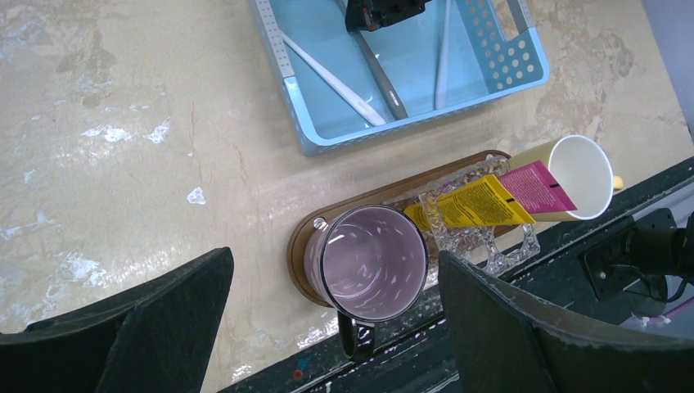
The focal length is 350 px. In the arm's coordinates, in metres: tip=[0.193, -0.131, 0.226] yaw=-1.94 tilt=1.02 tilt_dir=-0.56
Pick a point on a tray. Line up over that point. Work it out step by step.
Tray: pixel (497, 65)
Spot straight below the gripper: (277, 254)
Offset right in the picture ≈ 0.260 m
Offset up in the picture ≈ 0.235 m
Picture right, in the arm's axes = (cos(yaw), sin(yaw)) = (cos(-1.94), sin(-1.94)) = (-0.361, -0.933)
Picture up, in the arm's axes = (-sin(yaw), cos(yaw)) = (0.933, -0.361)
Move = offset right * picture right + offset up * picture up = 0.260 * (-0.361, -0.933) + 0.235 * (0.933, -0.361) = (0.125, -0.327) m
Goal = tip + move = (0.193, -0.131) + (0.125, -0.327) = (0.318, -0.458) m
Distance to move = sqrt(0.125^2 + (-0.327)^2) = 0.350 m
Lined up to begin with (within 0.02 m)? 0.350 >= 0.02, so no
